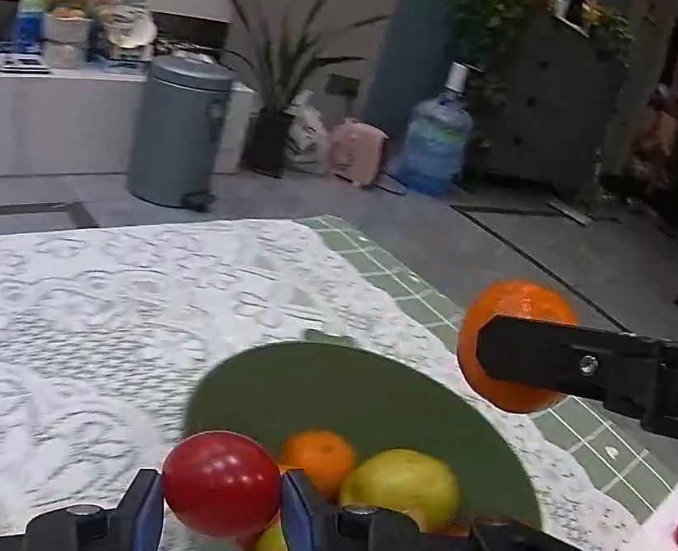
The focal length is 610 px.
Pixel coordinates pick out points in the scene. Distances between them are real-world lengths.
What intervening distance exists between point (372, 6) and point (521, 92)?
888 mm

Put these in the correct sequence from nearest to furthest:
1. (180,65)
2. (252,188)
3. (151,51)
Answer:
(180,65) < (151,51) < (252,188)

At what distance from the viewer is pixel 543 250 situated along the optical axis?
8.391 feet

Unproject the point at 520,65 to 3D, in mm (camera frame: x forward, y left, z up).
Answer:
(2724, -891, 1005)

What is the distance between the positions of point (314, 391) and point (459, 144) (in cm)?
236.3

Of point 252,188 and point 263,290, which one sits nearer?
point 263,290

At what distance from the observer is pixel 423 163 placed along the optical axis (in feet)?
8.51

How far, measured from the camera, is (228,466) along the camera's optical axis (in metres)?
0.14

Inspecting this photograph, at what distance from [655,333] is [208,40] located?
2.02 m

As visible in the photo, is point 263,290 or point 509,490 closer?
point 509,490

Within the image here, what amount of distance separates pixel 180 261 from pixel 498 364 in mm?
460

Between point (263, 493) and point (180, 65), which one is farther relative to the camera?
point (180, 65)

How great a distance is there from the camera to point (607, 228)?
3.51 meters

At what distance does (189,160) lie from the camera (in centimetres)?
166.8

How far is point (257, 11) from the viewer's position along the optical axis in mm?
2067

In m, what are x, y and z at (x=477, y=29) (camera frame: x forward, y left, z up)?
(2.650, -0.678, 1.146)

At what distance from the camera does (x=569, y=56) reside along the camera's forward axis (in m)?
2.92

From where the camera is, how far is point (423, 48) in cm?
267.9

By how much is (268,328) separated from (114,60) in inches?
59.76

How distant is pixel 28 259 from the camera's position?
49.5cm

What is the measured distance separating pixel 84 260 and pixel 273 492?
44.4 cm

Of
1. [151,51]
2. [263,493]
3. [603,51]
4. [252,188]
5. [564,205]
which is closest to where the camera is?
[263,493]

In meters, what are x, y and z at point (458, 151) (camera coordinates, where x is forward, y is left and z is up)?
(2.593, -0.526, 0.540)
